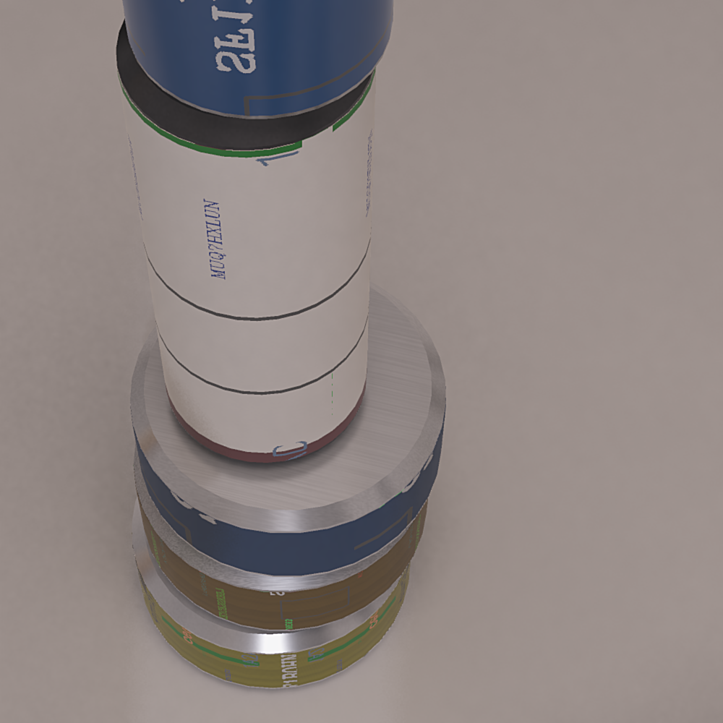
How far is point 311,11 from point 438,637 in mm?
272

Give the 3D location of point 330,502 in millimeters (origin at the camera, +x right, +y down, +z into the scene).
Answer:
(-8, 36, 442)

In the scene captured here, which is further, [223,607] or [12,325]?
[12,325]

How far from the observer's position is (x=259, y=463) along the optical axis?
0.443 metres

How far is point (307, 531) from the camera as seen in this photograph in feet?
1.453

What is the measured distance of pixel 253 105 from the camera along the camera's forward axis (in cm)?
32.8

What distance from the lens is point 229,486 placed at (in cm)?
44.4

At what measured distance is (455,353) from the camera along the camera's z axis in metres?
0.593

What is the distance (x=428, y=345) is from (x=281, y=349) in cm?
8.1

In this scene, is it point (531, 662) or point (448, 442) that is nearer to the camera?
point (531, 662)

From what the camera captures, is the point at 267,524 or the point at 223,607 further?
the point at 223,607

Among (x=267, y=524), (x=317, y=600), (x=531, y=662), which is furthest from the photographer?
(x=531, y=662)

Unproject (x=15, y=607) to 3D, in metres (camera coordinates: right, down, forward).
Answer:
(-0.108, 0.077, 0.539)

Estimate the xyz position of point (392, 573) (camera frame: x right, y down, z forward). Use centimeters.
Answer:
(0.9, 6.1, 49.5)

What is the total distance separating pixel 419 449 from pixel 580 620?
11.7 cm

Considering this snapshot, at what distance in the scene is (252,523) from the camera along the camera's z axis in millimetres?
442

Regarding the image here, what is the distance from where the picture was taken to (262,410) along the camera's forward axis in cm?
42.1

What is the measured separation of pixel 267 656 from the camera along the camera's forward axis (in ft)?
1.642

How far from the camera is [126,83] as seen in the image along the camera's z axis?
13.59 inches

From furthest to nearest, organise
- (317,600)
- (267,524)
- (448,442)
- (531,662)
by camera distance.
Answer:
(448,442)
(531,662)
(317,600)
(267,524)

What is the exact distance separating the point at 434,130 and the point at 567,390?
12.2cm

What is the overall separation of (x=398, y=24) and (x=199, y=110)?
352mm

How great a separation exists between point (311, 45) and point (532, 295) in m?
0.300
